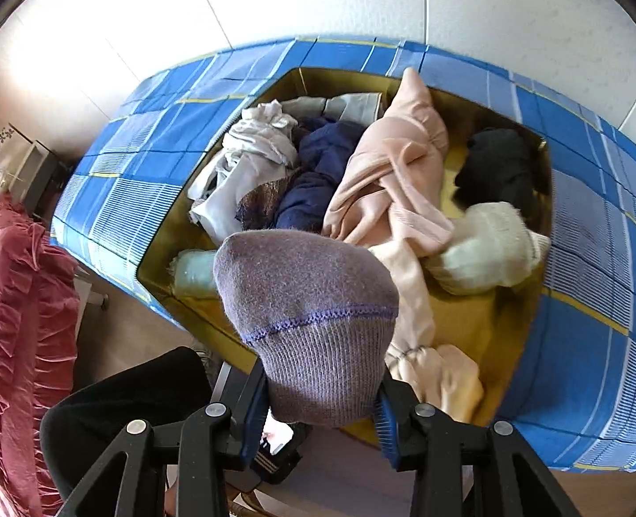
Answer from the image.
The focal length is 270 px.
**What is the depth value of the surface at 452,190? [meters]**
about 0.218 meters

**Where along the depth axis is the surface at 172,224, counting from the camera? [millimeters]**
about 215 millimeters

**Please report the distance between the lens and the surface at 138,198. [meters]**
about 0.309 meters

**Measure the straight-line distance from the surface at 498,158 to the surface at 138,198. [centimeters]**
about 41.2 centimeters

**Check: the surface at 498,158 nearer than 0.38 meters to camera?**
yes

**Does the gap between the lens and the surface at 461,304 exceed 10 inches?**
no

